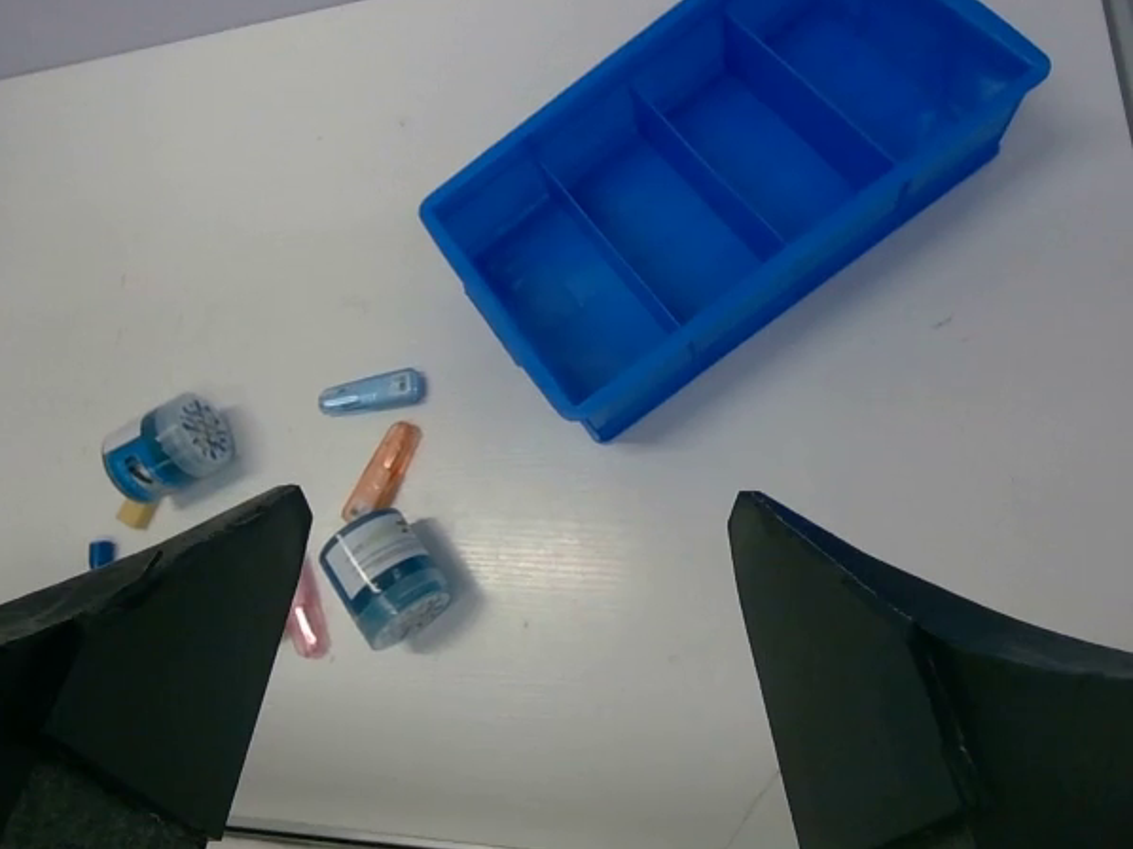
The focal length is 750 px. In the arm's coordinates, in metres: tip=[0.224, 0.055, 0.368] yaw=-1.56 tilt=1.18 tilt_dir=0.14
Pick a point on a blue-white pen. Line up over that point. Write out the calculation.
Blue-white pen: at (389, 389)
Where the gripper would land: (695, 595)
Error right in the image ≈ -0.216 m
Error up in the image ≈ 0.150 m
Image right, in the arm's axes = (cos(yaw), sin(yaw)) = (cos(-1.56), sin(-1.56)) = (0.011, -1.000)
Image up, in the arm's axes = (-sin(yaw), cos(yaw)) = (1.000, 0.011)
Move = error right × image right + error up × image up = -0.216 × (0.011, -1.000) + 0.150 × (1.000, 0.011) = (0.148, 0.218) m
Target = tip + move = (0.224, 0.055) + (0.148, 0.218) = (0.372, 0.273) m
Distance to move = √(0.148² + 0.218²) = 0.263 m
Lined up already (within 0.02 m)? 0.263 ≥ 0.02, so no
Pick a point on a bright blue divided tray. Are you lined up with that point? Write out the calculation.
Bright blue divided tray: at (806, 103)
Where the gripper would land: (695, 595)
Error right in the image ≈ 0.093 m
Error up in the image ≈ 0.316 m
Image right, in the arm's axes = (cos(yaw), sin(yaw)) = (cos(-1.56), sin(-1.56)) = (0.011, -1.000)
Image up, in the arm's axes = (-sin(yaw), cos(yaw)) = (1.000, 0.011)
Move = error right × image right + error up × image up = 0.093 × (0.011, -1.000) + 0.316 × (1.000, 0.011) = (0.317, -0.090) m
Target = tip + move = (0.224, 0.055) + (0.317, -0.090) = (0.541, -0.035) m
Distance to move = √(0.317² + (-0.090)²) = 0.330 m
Lined up (within 0.02 m)? 0.330 ≥ 0.02, so no
